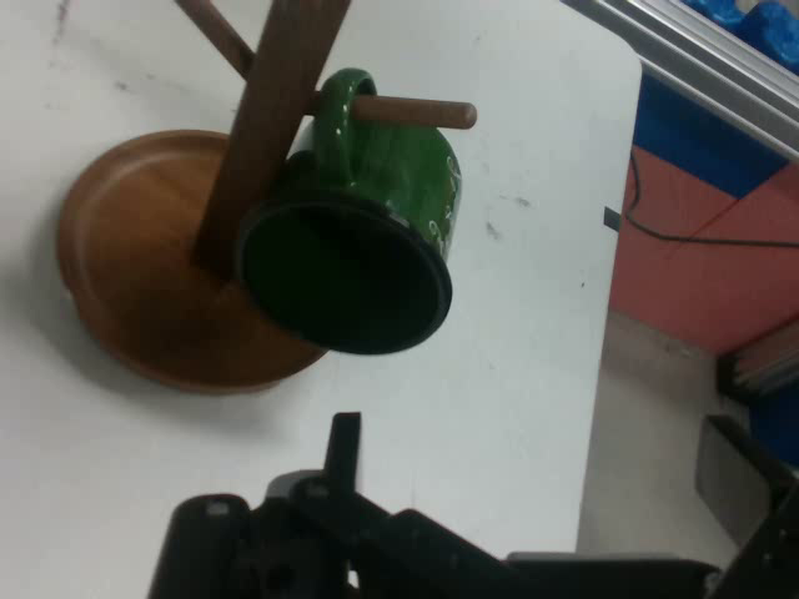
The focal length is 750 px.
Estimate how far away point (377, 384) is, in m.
0.40
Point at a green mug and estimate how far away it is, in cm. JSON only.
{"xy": [342, 255], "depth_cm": 33.2}
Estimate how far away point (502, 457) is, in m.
0.41
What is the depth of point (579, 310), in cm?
48.1
